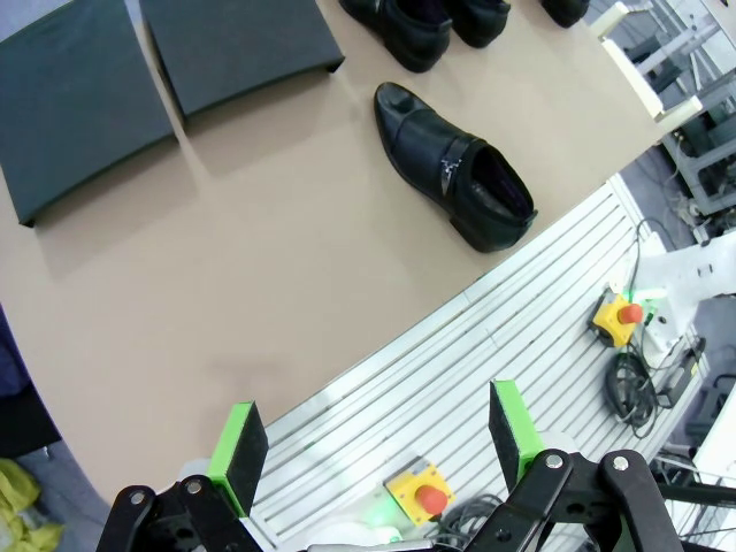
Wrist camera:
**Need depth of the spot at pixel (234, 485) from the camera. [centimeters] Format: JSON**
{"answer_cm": 10.4}

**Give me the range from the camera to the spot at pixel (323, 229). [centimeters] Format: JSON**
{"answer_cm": 49.9}

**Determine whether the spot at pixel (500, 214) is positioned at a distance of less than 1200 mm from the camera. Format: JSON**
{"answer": true}

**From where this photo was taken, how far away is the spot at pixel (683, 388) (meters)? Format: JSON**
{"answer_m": 0.752}

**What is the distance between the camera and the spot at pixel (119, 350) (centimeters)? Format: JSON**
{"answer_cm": 41.2}

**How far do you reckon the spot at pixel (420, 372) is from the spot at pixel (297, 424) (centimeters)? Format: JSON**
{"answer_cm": 20.7}

